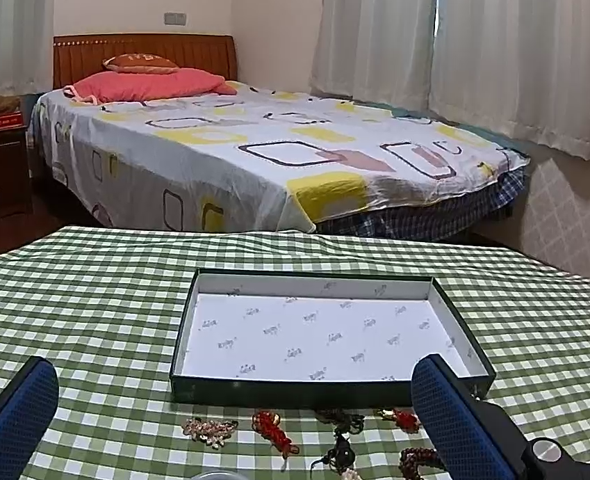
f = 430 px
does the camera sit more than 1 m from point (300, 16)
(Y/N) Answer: Y
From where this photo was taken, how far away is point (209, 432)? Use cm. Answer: Maybe 34.2 cm.
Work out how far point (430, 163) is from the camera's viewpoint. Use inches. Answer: Depth: 52.1 in.
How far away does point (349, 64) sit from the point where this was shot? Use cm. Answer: About 224.0 cm from the camera.
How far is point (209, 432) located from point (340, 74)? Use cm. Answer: Roughly 225.9 cm.
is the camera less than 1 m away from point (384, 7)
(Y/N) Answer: N
